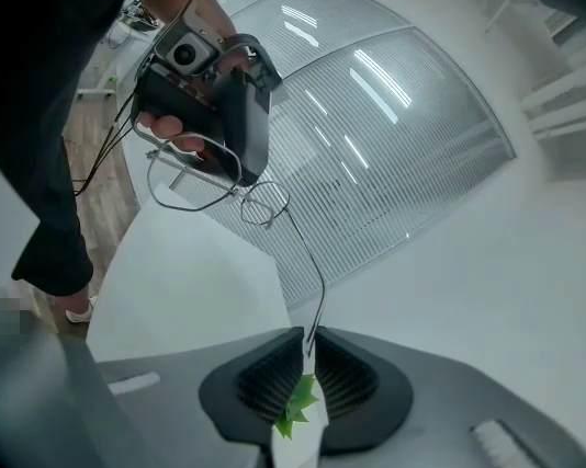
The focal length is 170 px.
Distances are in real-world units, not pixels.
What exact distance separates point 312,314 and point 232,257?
0.465 metres

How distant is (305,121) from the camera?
2.330 ft

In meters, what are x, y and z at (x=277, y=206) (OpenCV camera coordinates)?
(-0.077, -0.132, 0.792)

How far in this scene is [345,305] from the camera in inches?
26.91

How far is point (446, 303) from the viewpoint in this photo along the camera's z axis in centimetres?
45.0

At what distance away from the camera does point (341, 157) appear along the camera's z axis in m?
0.702

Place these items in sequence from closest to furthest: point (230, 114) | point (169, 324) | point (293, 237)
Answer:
point (230, 114)
point (169, 324)
point (293, 237)

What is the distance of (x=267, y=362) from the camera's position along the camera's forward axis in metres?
0.068

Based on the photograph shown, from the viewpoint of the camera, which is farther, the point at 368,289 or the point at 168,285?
the point at 368,289

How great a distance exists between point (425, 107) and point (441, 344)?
3.513 ft

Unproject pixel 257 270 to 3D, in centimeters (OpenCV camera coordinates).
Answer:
(-14.6, 14.6, 66.0)

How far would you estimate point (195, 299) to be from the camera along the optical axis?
1.186 feet

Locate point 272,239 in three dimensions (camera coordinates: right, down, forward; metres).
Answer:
(-0.100, 0.026, 0.811)

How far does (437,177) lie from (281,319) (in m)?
0.968

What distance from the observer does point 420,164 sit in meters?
0.624

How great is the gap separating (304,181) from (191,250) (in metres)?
0.546

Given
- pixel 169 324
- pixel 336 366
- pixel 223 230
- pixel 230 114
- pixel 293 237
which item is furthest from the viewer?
pixel 293 237

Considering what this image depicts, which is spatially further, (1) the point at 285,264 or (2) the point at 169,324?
(1) the point at 285,264

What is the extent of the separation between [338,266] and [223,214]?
0.651m

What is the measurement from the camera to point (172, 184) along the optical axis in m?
0.881

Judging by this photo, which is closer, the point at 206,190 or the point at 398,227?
the point at 398,227

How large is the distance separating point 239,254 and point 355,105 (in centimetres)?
85.1

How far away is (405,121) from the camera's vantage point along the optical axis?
0.610 meters
